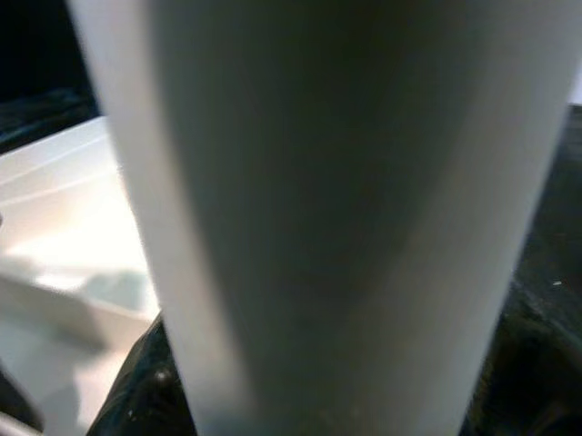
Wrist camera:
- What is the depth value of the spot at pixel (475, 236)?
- 0.075 m.
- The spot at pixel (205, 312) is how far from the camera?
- 0.065 m.
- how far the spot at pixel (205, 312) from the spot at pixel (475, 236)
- 0.056 m.
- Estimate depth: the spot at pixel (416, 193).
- 0.061 m.
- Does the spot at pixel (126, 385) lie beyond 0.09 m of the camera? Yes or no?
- No.
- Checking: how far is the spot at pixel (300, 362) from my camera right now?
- 0.065 m.
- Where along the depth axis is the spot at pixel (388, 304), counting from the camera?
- 0.060 m.
